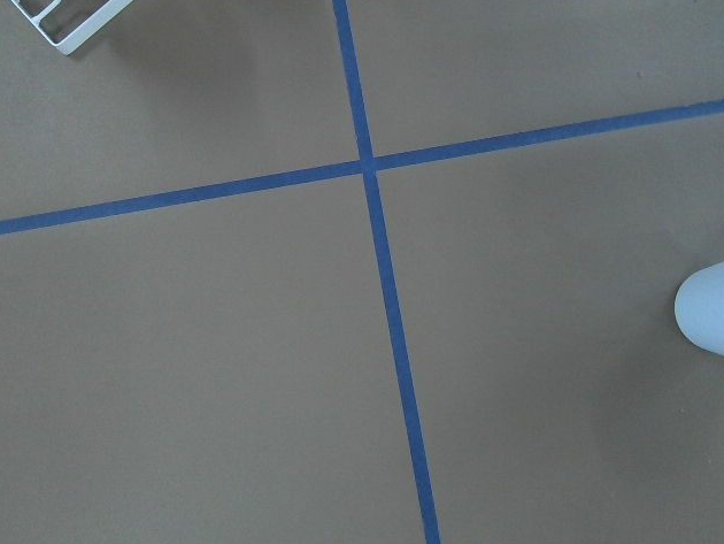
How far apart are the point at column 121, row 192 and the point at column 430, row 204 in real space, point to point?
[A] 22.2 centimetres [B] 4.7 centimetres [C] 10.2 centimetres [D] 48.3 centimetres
[A]
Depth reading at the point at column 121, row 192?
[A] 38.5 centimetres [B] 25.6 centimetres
[A]
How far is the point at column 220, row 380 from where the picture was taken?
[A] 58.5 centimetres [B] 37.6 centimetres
[B]
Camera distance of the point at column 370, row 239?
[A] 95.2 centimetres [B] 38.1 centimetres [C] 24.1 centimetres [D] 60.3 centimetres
[B]
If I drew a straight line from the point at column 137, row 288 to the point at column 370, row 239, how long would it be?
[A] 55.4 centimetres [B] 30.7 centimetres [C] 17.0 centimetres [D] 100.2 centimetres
[C]
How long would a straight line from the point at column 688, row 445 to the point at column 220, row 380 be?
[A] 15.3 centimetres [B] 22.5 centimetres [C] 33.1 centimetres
[C]
